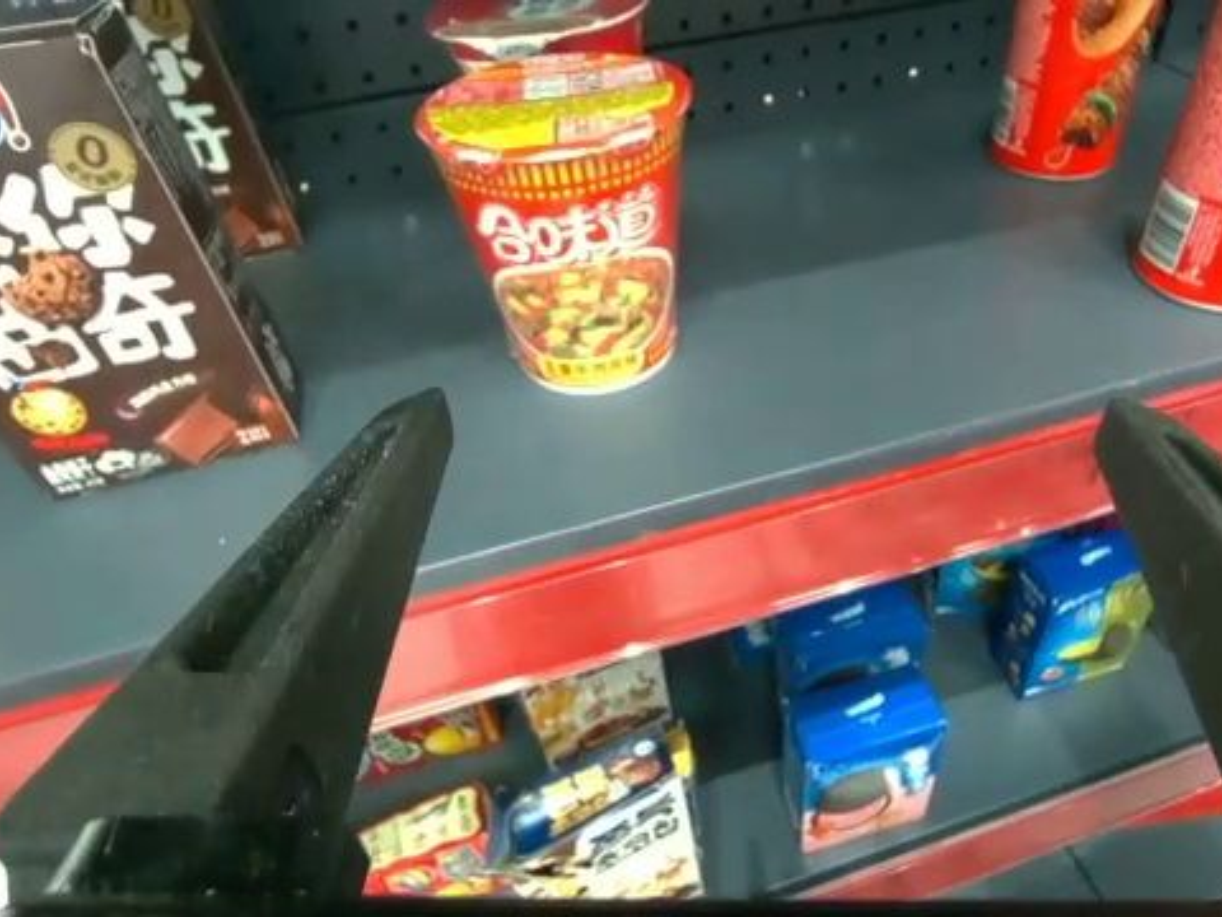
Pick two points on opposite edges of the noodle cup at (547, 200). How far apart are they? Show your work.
Physical size ≈ 12.0 cm
Edge pixels: (538, 381), (555, 58)
Apparent size = sqrt((555 - 538)^2 + (381 - 58)^2) = 323 px
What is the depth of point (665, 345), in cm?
34.4
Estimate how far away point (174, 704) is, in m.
0.072
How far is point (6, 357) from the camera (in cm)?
26.7
